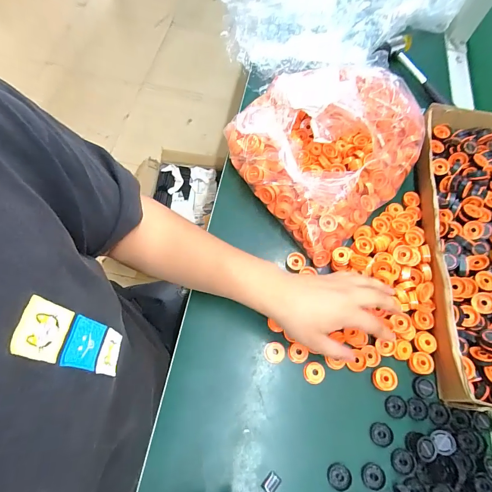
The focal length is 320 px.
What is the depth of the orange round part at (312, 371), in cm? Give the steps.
Edge pixels: (314, 361), (314, 384)
Actual size: about 2.8 cm
Apparent size = 384 - 361 = 23 px
Distance from the camera = focal length * actual size / apparent size = 320 * 2.8 / 23 = 39.0 cm
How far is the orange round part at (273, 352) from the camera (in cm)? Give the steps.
Edge pixels: (263, 352), (285, 352)
Actual size: about 2.8 cm
Apparent size = 285 - 263 = 22 px
Distance from the camera = focal length * actual size / apparent size = 320 * 2.8 / 22 = 40.7 cm
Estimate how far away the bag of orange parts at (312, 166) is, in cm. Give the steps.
Edge pixels: (266, 208), (401, 78)
Actual size: about 26.7 cm
Apparent size = sqrt((401 - 266)^2 + (208 - 78)^2) = 187 px
Distance from the camera = focal length * actual size / apparent size = 320 * 26.7 / 187 = 45.7 cm
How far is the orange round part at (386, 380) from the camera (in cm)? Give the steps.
Edge pixels: (371, 378), (397, 378)
Actual size: about 3.2 cm
Apparent size = 397 - 371 = 26 px
Distance from the camera = focal length * actual size / apparent size = 320 * 3.2 / 26 = 39.4 cm
